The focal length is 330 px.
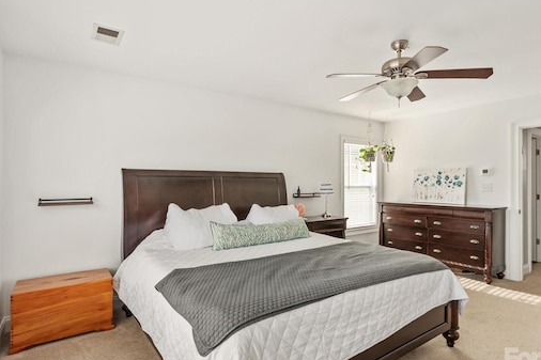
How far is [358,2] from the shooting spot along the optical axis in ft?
6.82

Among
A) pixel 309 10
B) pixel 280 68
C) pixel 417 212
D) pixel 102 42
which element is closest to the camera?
pixel 309 10

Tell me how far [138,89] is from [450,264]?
466cm

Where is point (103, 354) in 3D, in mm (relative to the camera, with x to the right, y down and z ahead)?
(-1300, 1354, 2533)

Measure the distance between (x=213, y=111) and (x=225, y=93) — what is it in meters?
0.29

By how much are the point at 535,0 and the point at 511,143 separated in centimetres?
290

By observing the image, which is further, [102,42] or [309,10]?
[102,42]

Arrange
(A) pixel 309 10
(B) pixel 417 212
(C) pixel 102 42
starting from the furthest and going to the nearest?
(B) pixel 417 212, (C) pixel 102 42, (A) pixel 309 10

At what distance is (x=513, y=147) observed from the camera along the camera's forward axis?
4.37 meters

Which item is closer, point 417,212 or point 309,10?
point 309,10

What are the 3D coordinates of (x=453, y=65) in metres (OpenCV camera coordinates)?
(1.75, -1.09, 3.10)

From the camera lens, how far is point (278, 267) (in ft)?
7.83

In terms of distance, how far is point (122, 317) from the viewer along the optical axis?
125 inches

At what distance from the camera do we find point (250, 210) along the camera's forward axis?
12.8ft

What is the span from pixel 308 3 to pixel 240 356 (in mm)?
2057

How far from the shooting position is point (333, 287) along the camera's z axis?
193 cm

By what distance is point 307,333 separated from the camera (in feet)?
5.61

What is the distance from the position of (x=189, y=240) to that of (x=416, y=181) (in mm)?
4022

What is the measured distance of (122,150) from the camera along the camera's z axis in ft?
11.2

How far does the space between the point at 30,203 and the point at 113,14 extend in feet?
6.18

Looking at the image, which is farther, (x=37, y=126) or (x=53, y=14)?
(x=37, y=126)

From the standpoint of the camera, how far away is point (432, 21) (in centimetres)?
231

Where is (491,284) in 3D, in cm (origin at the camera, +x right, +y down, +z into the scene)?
(283, 134, 416)
